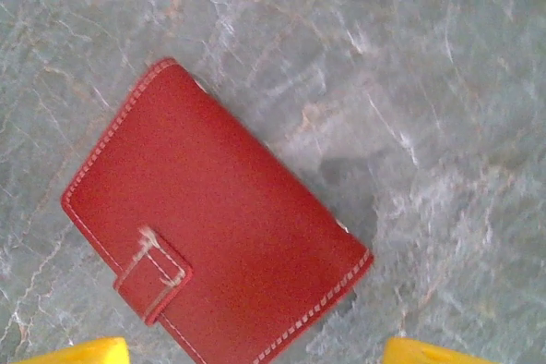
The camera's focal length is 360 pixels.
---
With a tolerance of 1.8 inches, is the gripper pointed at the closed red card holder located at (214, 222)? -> yes
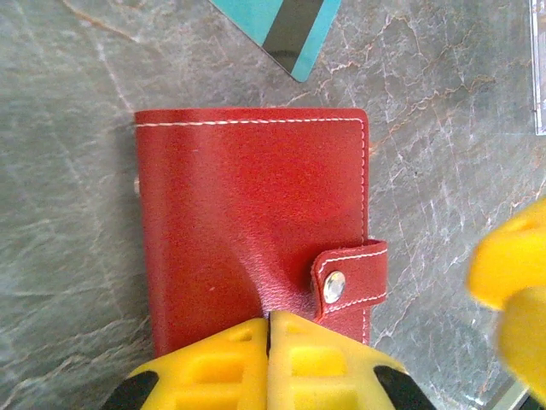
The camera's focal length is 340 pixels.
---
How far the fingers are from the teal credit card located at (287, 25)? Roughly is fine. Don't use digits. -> four inches
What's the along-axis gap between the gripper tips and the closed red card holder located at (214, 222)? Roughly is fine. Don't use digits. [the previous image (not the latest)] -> two inches
